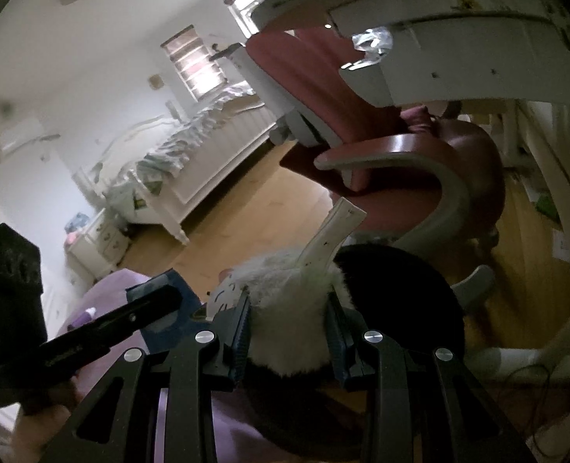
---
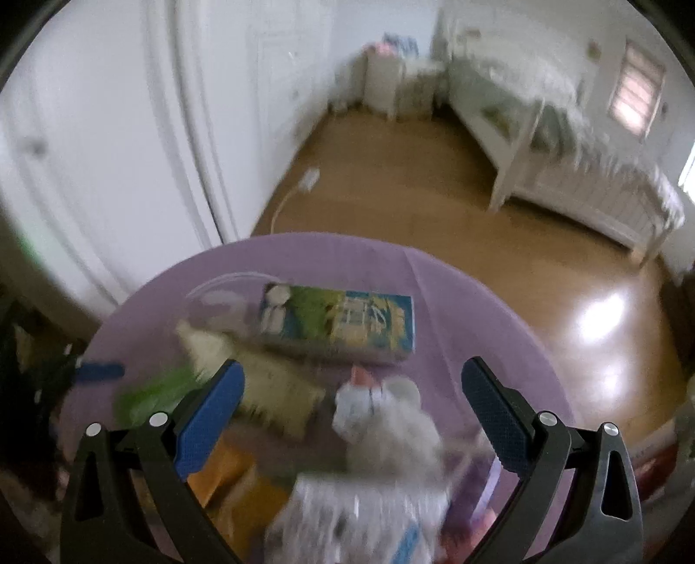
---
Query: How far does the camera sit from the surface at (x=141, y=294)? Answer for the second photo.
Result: 0.8 ft, roughly.
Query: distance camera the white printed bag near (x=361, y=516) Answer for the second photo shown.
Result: 0.4 ft from the camera.
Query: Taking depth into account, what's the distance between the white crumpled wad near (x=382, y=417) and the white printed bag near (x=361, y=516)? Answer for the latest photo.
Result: Around 0.2 ft.
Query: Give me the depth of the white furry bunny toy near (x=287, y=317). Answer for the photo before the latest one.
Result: I'd say 0.3 ft.
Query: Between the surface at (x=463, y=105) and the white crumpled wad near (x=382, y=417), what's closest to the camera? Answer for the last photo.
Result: The white crumpled wad near (x=382, y=417), I think.
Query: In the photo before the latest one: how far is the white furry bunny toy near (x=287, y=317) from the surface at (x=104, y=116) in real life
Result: approx 13.3 ft
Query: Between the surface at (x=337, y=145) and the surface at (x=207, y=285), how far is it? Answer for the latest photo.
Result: Estimated: 5.6 ft.
